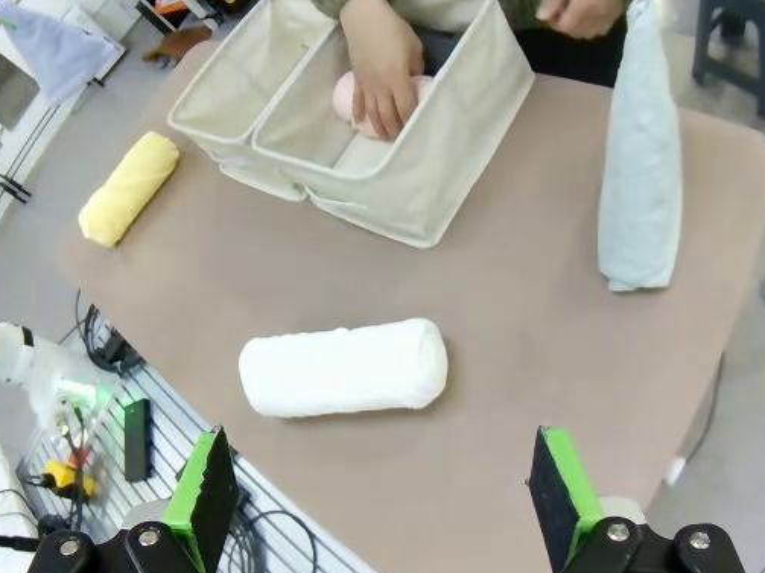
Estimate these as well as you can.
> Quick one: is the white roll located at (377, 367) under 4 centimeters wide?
No
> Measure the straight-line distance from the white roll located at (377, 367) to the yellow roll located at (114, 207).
63.0 centimeters
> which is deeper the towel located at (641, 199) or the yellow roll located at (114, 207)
The yellow roll
